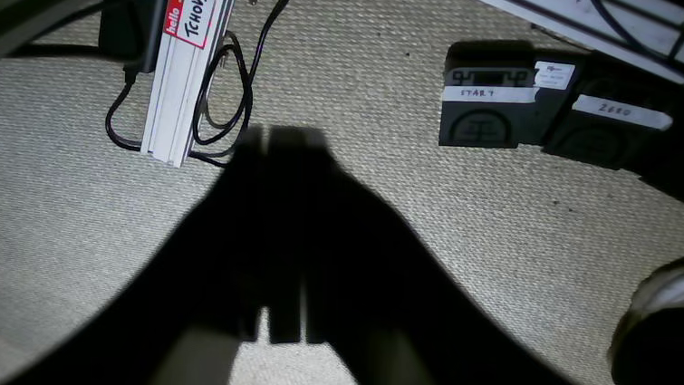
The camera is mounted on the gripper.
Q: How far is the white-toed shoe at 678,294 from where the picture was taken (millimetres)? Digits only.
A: 697
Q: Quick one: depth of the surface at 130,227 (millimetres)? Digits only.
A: 841
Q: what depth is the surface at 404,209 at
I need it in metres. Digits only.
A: 0.737
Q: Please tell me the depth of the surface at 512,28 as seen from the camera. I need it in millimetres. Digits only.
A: 557
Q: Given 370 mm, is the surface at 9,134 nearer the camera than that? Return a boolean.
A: false
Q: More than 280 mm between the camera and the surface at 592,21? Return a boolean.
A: true
